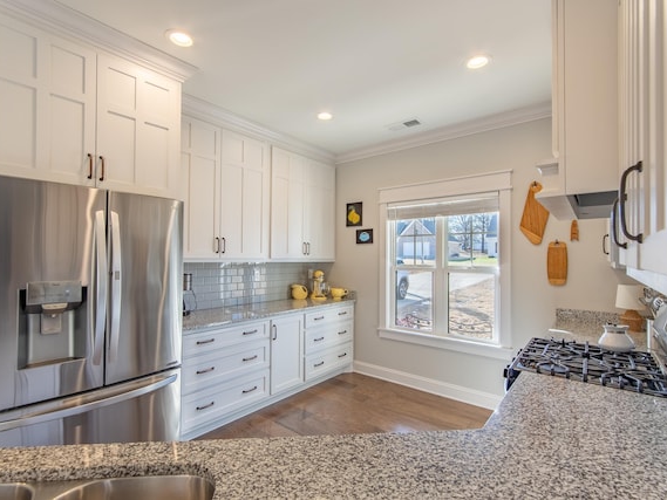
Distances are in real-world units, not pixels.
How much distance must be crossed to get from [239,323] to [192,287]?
0.66 m

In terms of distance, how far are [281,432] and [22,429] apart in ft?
5.46

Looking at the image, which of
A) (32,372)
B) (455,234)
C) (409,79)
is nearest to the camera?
(32,372)

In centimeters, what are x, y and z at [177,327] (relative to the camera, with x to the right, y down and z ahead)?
(-98, 49, 212)

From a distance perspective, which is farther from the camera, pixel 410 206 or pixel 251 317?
pixel 410 206

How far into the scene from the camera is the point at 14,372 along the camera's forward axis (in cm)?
150

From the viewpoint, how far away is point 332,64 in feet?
7.48

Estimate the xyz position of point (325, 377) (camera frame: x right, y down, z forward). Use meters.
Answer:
(-0.10, 1.42, 3.79)

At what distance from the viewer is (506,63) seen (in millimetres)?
2274

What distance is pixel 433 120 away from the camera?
317 centimetres

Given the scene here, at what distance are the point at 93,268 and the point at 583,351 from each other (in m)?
2.52

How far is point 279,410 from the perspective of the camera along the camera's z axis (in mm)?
3067

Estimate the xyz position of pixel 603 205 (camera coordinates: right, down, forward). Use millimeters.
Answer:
(1133, -187, 1463)

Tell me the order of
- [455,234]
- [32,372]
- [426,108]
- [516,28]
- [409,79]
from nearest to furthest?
[32,372] < [516,28] < [409,79] < [426,108] < [455,234]

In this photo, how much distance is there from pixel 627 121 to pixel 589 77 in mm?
392

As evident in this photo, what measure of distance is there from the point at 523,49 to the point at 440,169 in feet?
4.73

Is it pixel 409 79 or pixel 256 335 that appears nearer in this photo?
pixel 409 79

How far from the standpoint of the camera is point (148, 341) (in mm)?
1960

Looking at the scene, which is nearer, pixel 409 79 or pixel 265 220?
pixel 409 79

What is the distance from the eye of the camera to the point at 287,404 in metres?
3.19

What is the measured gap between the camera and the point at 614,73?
42.3 inches

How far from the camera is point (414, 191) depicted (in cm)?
364

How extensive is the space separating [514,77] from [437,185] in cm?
120
